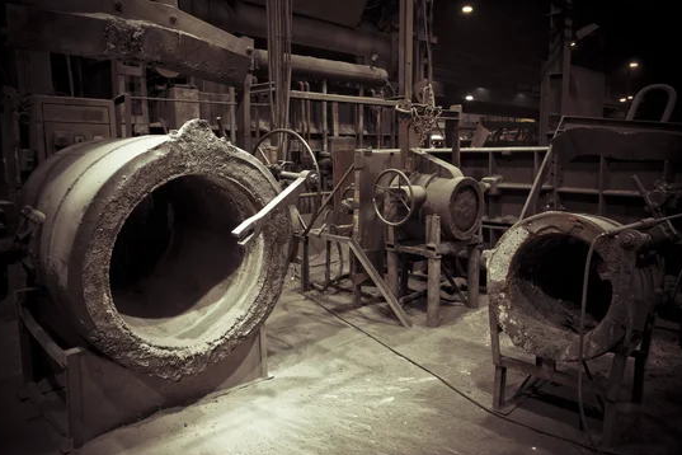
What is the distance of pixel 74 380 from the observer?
291 cm

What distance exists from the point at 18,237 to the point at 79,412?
1.13 meters

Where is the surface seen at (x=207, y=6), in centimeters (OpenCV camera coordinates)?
(-210, -347, 818)

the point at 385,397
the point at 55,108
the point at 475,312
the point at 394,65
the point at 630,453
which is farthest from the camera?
the point at 394,65

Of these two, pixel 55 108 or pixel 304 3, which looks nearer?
pixel 55 108

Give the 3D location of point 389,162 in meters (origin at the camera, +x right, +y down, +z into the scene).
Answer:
(0.53, -0.71, 5.68)

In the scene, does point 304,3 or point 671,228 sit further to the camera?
point 304,3

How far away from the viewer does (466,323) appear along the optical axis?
5179 mm

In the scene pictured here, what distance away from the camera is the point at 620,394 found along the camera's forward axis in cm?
288

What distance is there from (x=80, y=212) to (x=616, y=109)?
13137 millimetres

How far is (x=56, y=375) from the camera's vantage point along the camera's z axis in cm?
379

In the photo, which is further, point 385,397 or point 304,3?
point 304,3

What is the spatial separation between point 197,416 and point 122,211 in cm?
141

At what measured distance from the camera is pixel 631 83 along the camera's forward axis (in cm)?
1420

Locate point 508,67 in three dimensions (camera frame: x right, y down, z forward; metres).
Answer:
(4.86, -4.62, 15.04)

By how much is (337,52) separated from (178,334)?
27.7ft

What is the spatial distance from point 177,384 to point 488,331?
2905 millimetres

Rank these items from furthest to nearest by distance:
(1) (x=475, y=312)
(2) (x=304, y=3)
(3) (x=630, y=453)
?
(2) (x=304, y=3), (1) (x=475, y=312), (3) (x=630, y=453)

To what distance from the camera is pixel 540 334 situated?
3084mm

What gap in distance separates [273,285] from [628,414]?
240 cm

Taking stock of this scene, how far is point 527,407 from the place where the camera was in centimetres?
341

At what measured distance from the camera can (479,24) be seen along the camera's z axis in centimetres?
1239

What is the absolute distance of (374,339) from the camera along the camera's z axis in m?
4.71
